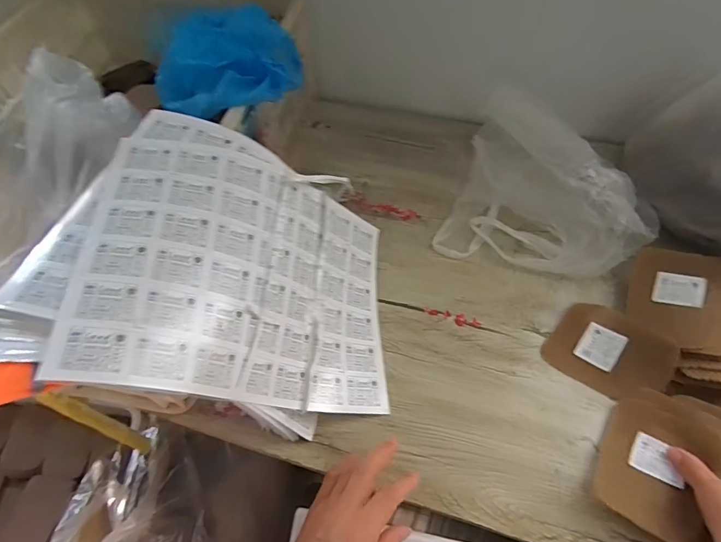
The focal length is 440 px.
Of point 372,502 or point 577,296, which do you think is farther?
point 577,296

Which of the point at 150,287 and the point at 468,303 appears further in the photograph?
the point at 468,303

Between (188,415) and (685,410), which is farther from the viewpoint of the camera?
(188,415)

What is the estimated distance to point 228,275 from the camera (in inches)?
16.08

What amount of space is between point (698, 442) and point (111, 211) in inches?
23.31

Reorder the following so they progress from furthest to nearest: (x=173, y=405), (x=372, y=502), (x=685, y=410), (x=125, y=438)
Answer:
(x=125, y=438), (x=173, y=405), (x=685, y=410), (x=372, y=502)

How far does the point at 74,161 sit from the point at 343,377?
37.1 centimetres

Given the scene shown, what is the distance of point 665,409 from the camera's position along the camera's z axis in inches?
17.36

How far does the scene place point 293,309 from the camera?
460 mm

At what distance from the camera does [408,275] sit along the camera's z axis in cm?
58.7

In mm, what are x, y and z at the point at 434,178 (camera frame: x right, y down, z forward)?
(119, -147, 700)

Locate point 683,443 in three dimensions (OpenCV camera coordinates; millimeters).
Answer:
(320, 171, 418)

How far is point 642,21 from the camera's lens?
2.274ft

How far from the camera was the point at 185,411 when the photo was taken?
0.503 m

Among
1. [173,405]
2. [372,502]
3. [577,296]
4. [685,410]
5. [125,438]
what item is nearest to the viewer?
[372,502]

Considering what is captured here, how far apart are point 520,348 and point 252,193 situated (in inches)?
14.01

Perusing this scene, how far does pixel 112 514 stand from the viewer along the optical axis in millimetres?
683

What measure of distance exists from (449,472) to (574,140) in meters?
0.446

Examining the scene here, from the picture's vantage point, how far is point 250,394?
40.0 centimetres

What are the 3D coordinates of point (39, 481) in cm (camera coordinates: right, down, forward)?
(-65.3, 42.9, 89.5)

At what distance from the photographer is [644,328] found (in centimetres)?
48.8

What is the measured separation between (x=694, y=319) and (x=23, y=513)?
1.210 metres

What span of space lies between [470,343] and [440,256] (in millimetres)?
132
